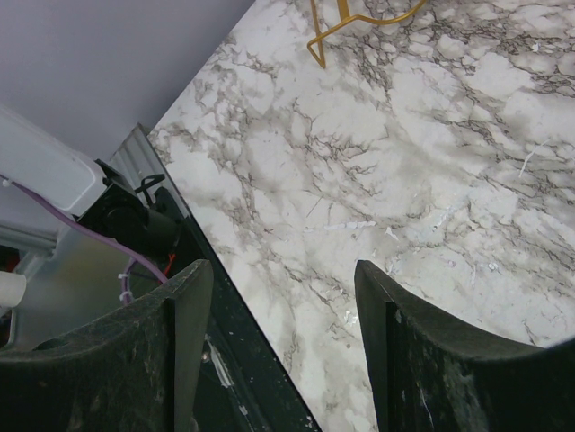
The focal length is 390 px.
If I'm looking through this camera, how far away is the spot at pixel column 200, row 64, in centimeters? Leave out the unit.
73.6
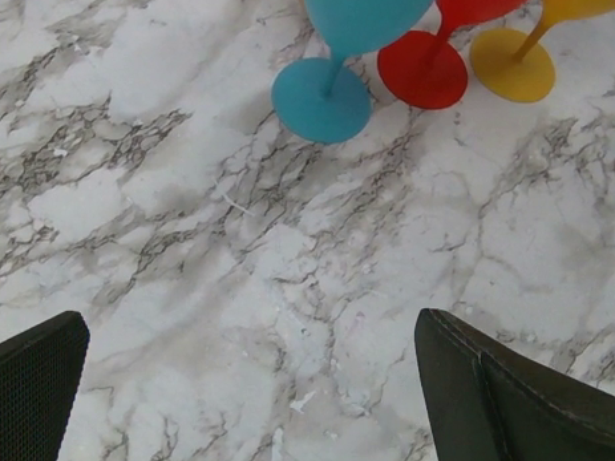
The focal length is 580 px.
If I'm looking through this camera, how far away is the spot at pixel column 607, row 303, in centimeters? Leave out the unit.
41.4
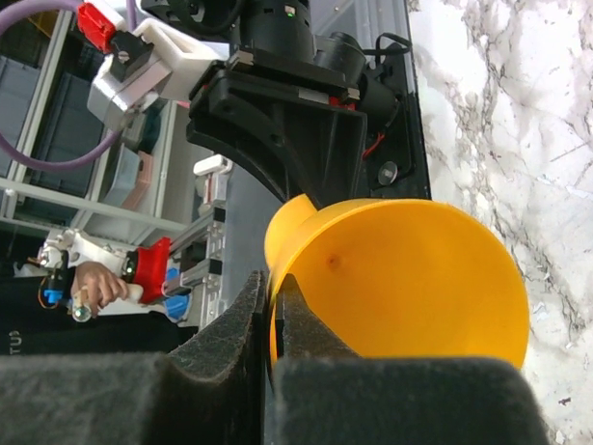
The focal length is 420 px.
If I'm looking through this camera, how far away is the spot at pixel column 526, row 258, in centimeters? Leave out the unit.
35.7
